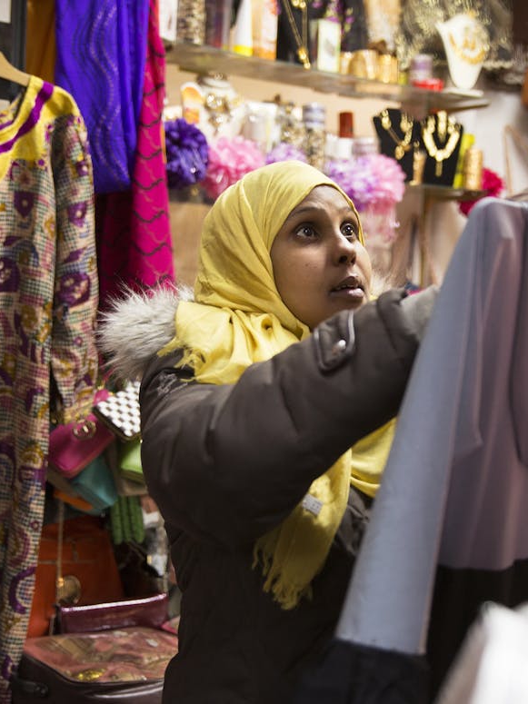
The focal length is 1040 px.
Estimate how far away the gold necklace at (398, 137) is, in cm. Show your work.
Endpoints: (397, 109), (397, 160)
Physical size ≈ 17.7 cm
Size in the image = 160 - 109 = 51 px
Distance from the camera = focal length * physical size / size in the image = 1040 * 17.7 / 51 = 360.9 cm
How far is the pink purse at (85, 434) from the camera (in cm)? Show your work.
Endpoints: (106, 391), (50, 470)
Physical size ≈ 24.6 cm
Size in the image = sqrt((106 - 50)^2 + (470 - 391)^2) = 97 px
Distance from the camera = focal length * physical size / size in the image = 1040 * 24.6 / 97 = 263.8 cm
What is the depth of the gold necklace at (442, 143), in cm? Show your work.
Endpoints: (441, 111), (441, 185)
Physical size ≈ 26.3 cm
Size in the image = 185 - 111 = 74 px
Distance from the camera = focal length * physical size / size in the image = 1040 * 26.3 / 74 = 369.6 cm
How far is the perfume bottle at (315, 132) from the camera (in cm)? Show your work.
Endpoints: (315, 102), (317, 168)
Physical size ≈ 21.0 cm
Size in the image = sqrt((317 - 315)^2 + (168 - 102)^2) = 66 px
Distance from the camera = focal length * physical size / size in the image = 1040 * 21.0 / 66 = 330.9 cm
